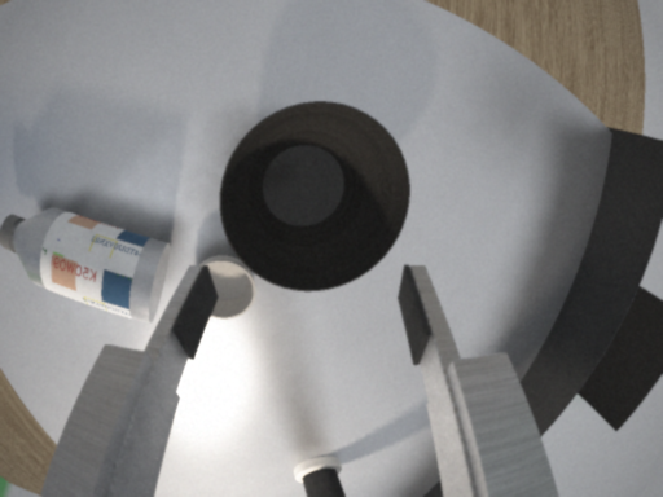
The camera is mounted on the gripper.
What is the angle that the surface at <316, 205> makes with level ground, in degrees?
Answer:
0 deg
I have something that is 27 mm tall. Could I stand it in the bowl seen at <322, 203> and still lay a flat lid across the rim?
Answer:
yes
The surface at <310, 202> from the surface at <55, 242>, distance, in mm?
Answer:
204 mm
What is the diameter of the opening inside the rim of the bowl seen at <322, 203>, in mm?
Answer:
125 mm
